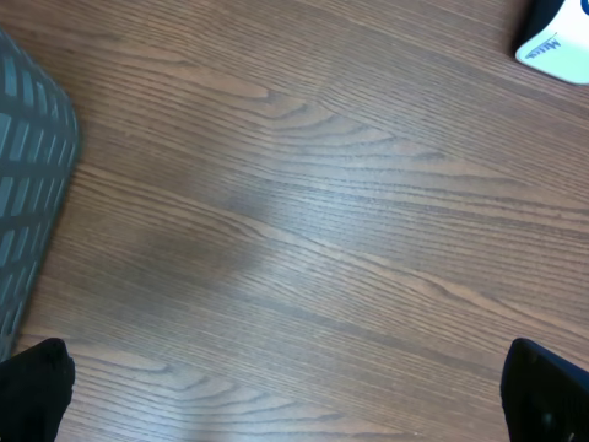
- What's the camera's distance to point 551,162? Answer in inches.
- 16.7 inches
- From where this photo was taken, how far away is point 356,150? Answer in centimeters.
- 39.6 centimeters
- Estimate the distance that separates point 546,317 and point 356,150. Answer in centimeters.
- 26.9 centimeters
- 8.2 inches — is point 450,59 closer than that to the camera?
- No
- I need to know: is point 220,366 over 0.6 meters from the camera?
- No
